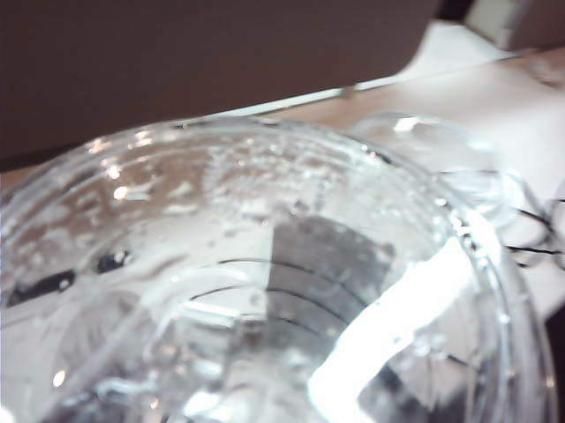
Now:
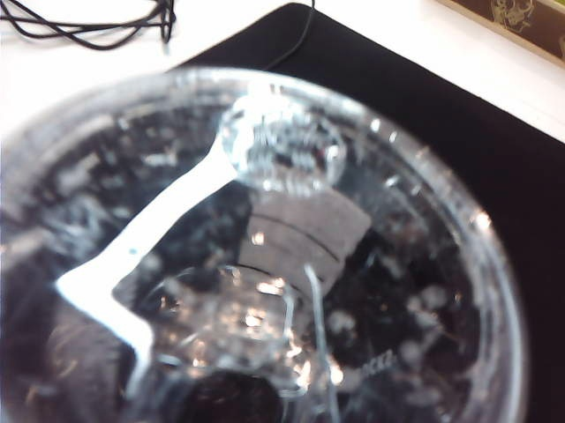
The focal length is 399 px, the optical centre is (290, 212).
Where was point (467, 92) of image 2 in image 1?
out of view
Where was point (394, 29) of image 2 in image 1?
out of view
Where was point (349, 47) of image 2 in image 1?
out of view
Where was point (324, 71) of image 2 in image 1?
out of view
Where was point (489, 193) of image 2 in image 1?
out of view
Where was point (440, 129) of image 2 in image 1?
out of view
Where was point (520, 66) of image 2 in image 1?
out of view
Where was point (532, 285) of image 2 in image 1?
out of view
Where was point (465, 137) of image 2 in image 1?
out of view
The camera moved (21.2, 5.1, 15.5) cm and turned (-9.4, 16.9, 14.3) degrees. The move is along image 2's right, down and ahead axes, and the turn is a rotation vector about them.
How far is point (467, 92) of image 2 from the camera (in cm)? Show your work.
In image 1: out of view, so can't triangulate
Depth ≈ 31.8 cm
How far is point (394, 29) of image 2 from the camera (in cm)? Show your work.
In image 1: out of view, so can't triangulate
Depth ≈ 36.4 cm
